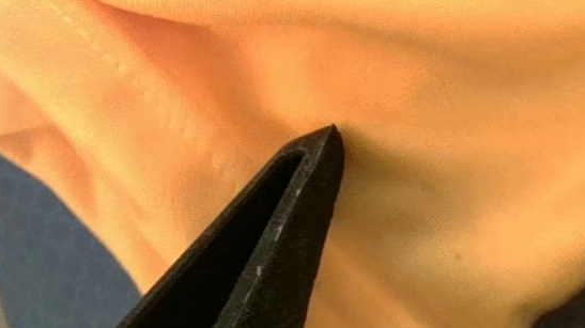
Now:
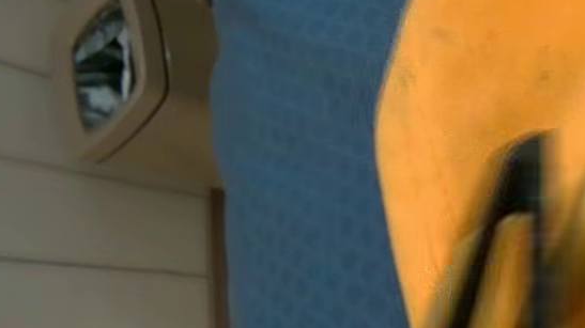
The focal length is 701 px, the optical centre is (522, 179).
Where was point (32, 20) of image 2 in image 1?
out of view
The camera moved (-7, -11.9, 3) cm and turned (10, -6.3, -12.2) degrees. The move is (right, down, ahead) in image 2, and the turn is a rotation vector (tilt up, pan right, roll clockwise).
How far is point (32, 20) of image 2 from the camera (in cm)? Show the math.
Match in image 1: out of view, so can't triangulate
Estimated depth ≈ 86.4 cm
